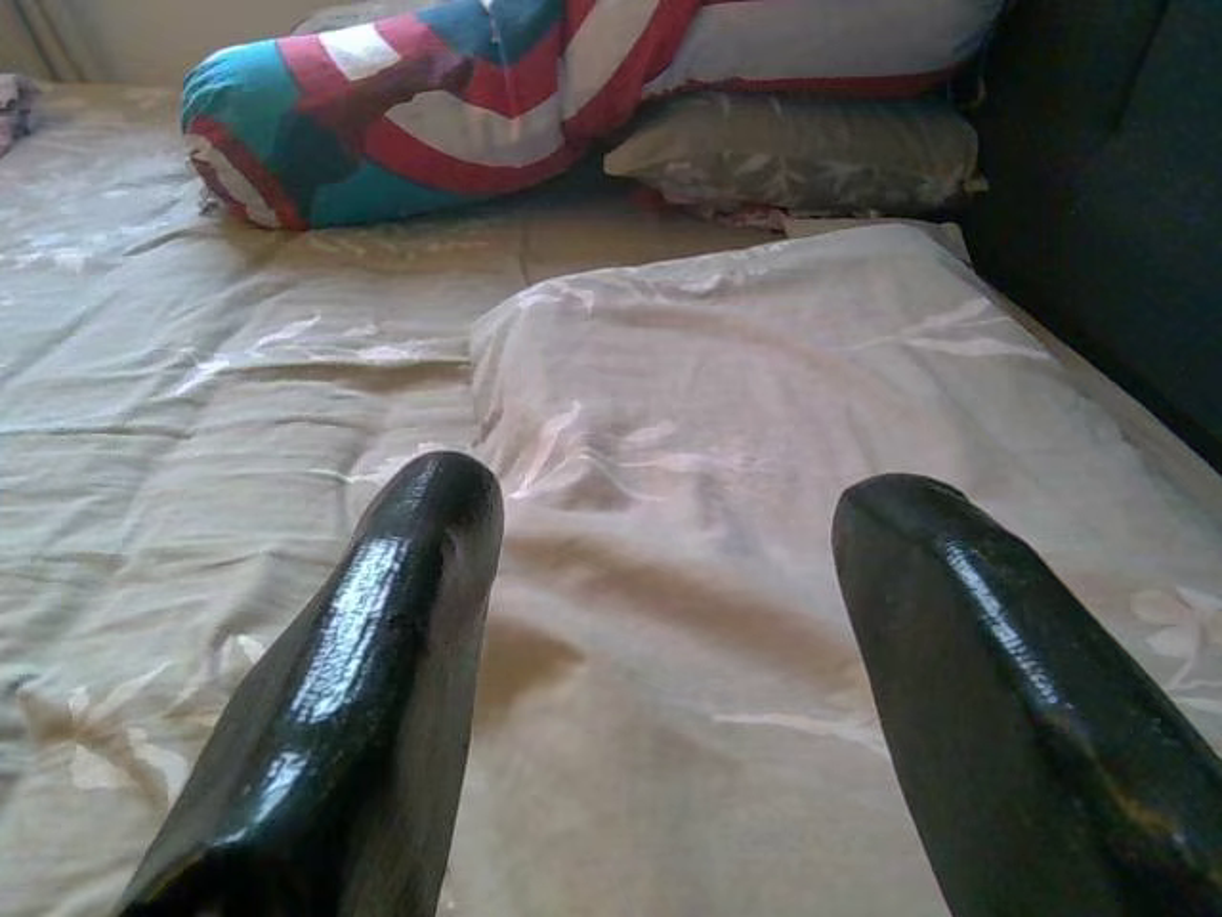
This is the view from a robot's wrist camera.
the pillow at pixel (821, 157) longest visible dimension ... 40.1 centimetres
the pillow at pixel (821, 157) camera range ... 82.0 centimetres
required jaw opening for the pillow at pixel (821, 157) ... 11.4 centimetres
